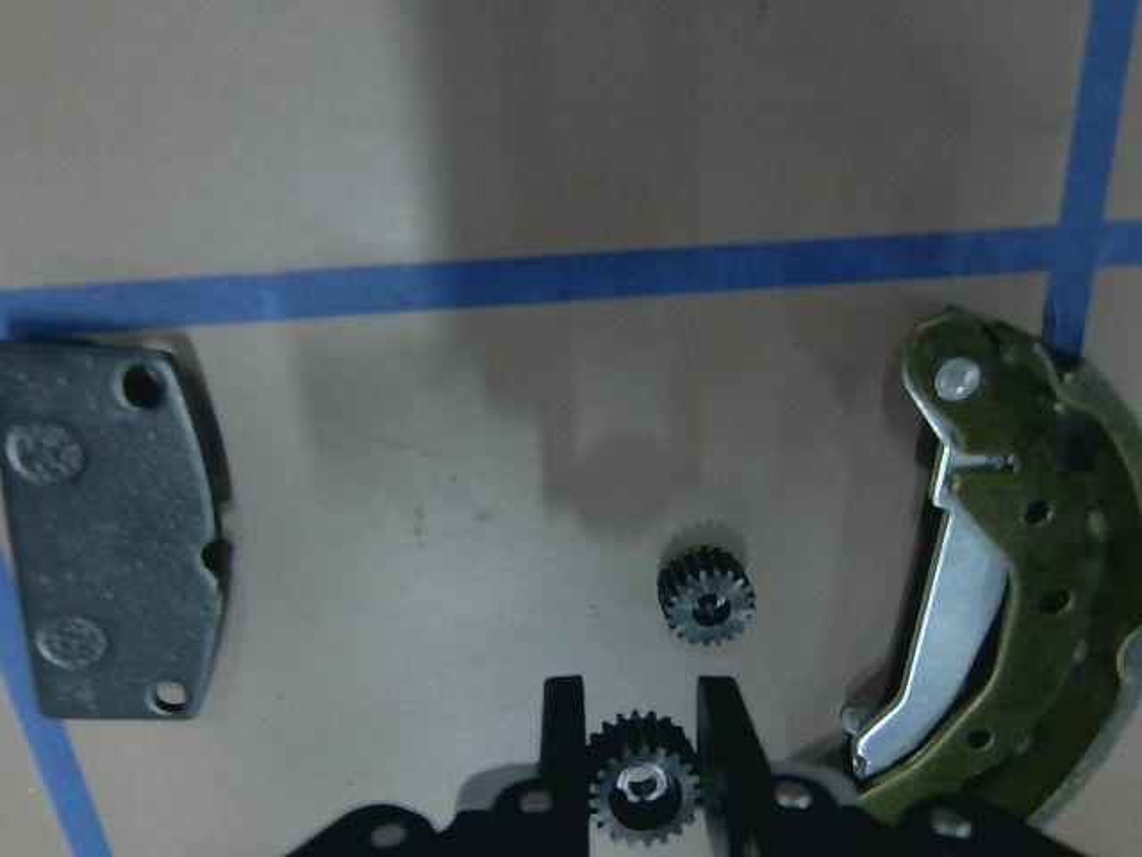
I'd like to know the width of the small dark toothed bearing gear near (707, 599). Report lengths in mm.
About 21 mm.
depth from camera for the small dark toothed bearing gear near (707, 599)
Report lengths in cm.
That's 19.1 cm.
